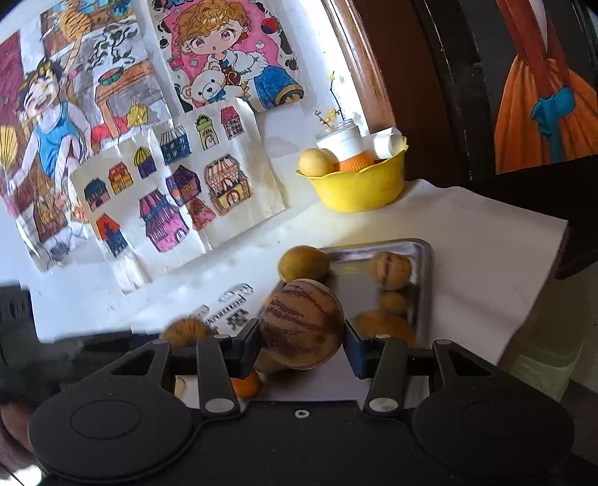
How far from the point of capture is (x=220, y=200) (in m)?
0.509

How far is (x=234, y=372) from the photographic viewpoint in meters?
0.094

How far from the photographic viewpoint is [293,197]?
59.5cm

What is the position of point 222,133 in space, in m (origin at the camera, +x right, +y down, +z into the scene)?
(-0.150, -0.236, 0.474)

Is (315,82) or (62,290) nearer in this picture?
(62,290)

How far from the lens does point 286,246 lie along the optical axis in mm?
499

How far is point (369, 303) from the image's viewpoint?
1.026 feet

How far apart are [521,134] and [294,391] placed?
0.860 metres

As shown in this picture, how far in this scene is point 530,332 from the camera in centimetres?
19.7

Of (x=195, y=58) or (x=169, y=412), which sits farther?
(x=195, y=58)

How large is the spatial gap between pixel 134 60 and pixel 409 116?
56.1cm

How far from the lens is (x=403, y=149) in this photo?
458mm

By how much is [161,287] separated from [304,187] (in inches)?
14.43

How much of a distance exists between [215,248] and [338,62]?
477 millimetres

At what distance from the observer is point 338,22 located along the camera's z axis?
1.358 feet

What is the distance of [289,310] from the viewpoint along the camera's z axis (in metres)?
0.124

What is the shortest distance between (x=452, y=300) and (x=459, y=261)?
2.93 inches

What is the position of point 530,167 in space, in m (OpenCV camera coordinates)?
(0.698, -0.279, 0.606)

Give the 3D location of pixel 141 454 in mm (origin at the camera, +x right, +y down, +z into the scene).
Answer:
(-30, 37, 36)

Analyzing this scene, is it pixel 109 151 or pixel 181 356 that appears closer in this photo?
pixel 181 356

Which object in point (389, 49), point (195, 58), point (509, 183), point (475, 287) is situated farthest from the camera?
point (509, 183)

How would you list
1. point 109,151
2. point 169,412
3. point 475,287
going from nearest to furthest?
point 169,412 < point 475,287 < point 109,151

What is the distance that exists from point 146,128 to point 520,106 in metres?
0.916
